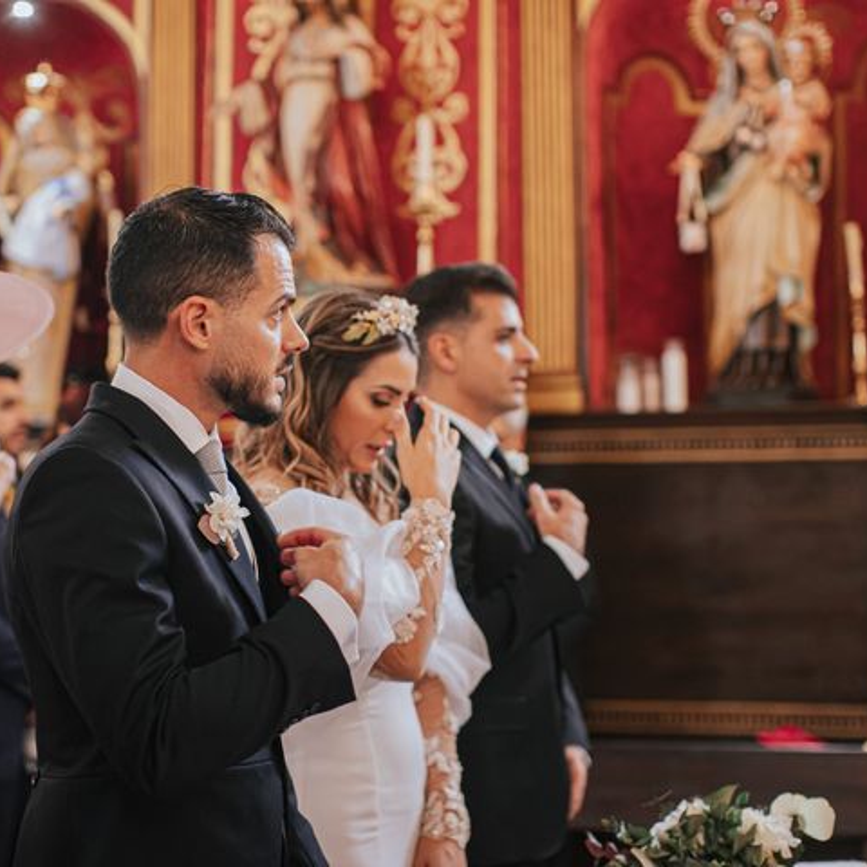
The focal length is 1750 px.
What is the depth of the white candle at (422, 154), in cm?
682.4
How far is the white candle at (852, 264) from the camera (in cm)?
699.6
